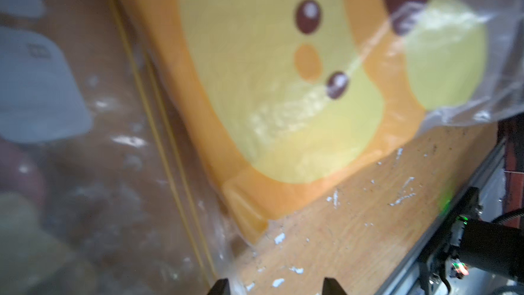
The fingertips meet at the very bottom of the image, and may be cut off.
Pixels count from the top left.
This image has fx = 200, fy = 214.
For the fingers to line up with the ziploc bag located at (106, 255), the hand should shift 69 millimeters to the left.
